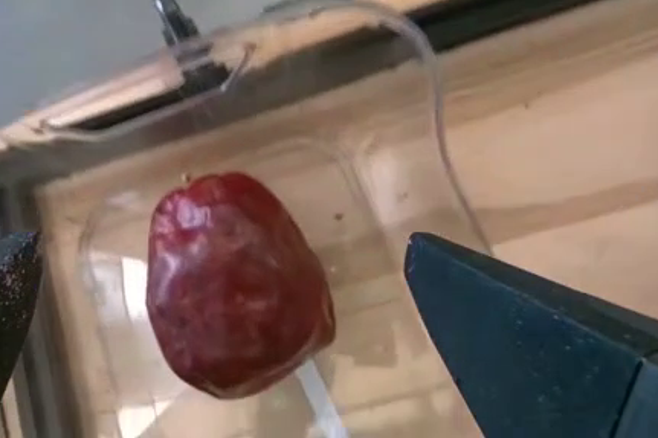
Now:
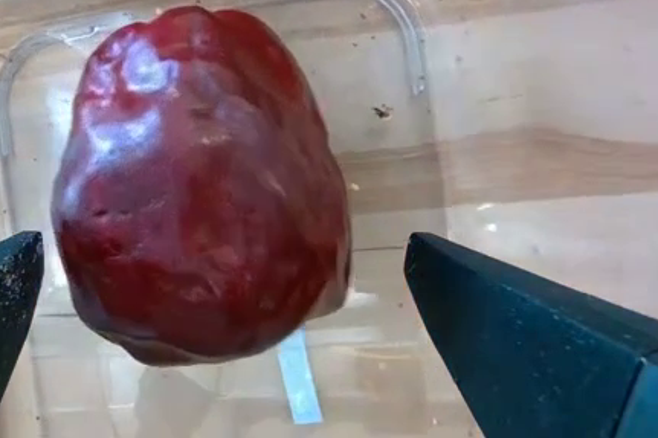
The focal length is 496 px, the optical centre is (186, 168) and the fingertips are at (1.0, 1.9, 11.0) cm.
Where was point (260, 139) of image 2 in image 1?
[261, 240]
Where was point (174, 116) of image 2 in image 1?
[213, 237]
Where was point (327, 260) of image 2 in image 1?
[314, 303]
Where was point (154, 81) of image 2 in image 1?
[197, 220]
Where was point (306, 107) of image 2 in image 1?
[285, 219]
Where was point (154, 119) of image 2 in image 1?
[203, 240]
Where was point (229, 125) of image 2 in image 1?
[244, 236]
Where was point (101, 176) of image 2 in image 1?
[179, 277]
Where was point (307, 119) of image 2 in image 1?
[287, 225]
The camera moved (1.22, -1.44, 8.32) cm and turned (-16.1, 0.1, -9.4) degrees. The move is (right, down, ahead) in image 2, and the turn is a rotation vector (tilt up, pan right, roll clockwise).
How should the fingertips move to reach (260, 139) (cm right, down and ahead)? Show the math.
Same point in image 1: (261, 240)
Lens distortion: small
Without the rotation = (261, 240) rotated by (16.1, -0.1, 9.4) degrees = (259, 112)
Disparity in y = 112 - 139 = -27 px
Pixels from centre = 112 - 168 = -56 px
Depth = (focal length * move down - pixels from centre * move ahead) / disparity = (496 * (-1.44) - (-56) * 8.32) / (-27) = (-714.24 - (-465.92)) / (-27) = -248.32 / (-27) = 9.2 cm
Right of the camera = (x - centre x) * depth / focal length = (260 - 186) * 9.2 / 496 = 1.4 cm
Down from the camera = (y - centre y) * depth / focal length = (139 - 168) * 9.2 / 496 = -0.5 cm
Offset = (right, down, depth) - fingertips = (1.4, -0.5, 9.2) - (1.0, 1.9, 11.0) = (0.4, -2.4, -1.8) cm
Between the fingers? no
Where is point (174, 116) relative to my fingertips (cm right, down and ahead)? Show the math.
Same point in image 1: (213, 237)
Lens distortion: small
Without the rotation = (213, 237) rotated by (16.1, -0.1, 9.4) degrees = (212, 101)
Disparity in x = 212 - 174 = 38 px
Pixels from centre = 212 - 186 = 26 px
Depth = (focal length * move right - pixels from centre * move ahead) / disparity = (496 * 1.22 - 26 * 8.32) / 38 = (605.12 - 216.32) / 38 = 388.8 / 38 = 10.2 cm
Right of the camera = (x - centre x) * depth / focal length = (174 - 186) * 10.2 / 496 = -0.2 cm
Down from the camera = (y - centre y) * depth / focal length = (116 - 168) * 10.2 / 496 = -1.1 cm
Offset = (right, down, depth) - fingertips = (-0.2, -1.1, 10.2) - (1.0, 1.9, 11.0) = (-1.2, -3.0, -0.8) cm
Between the fingers? no
